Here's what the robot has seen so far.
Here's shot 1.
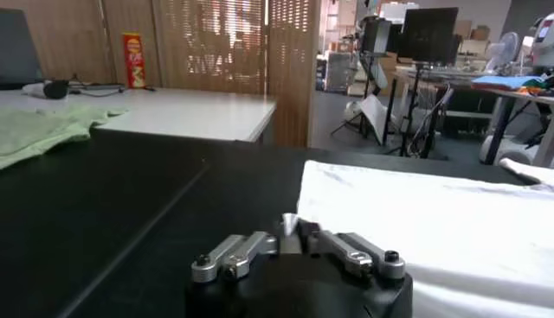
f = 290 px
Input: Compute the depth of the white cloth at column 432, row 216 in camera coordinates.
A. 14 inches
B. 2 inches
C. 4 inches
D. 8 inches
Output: A
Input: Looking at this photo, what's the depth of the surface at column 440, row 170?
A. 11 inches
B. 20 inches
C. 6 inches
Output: B
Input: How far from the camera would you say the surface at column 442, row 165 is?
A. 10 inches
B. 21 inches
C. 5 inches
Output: B
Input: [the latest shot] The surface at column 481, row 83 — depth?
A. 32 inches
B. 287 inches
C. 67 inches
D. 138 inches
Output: C
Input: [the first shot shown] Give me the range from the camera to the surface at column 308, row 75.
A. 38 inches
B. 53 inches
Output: A
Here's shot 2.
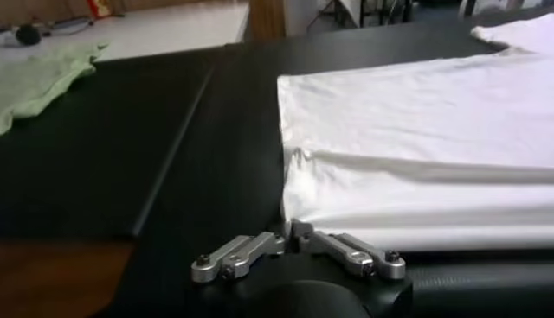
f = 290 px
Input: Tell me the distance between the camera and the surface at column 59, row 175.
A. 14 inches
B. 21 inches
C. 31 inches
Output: A
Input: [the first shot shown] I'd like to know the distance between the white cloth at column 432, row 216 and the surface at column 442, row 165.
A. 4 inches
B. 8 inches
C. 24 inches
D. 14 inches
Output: B
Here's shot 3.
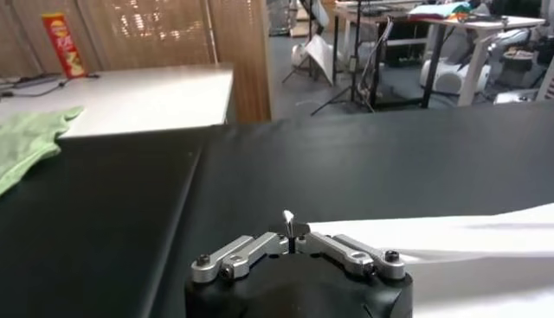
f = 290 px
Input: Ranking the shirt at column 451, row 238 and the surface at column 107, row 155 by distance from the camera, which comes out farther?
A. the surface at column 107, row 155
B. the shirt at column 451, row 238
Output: A
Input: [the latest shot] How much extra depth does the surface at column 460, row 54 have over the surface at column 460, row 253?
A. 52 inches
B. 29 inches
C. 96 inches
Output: C
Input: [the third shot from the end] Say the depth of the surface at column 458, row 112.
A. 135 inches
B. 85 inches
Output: A
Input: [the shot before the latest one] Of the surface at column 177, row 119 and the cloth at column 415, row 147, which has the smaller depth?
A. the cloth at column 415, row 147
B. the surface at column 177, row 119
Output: A
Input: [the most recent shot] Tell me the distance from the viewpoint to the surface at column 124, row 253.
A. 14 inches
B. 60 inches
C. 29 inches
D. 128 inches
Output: A
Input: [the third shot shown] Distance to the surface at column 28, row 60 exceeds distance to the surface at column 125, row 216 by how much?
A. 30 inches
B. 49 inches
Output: A
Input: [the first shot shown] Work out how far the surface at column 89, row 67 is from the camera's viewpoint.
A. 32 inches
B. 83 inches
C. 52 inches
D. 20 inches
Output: C
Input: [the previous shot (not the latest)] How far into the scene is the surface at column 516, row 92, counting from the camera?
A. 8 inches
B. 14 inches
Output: B
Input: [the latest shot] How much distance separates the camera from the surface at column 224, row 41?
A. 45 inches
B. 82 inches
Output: A
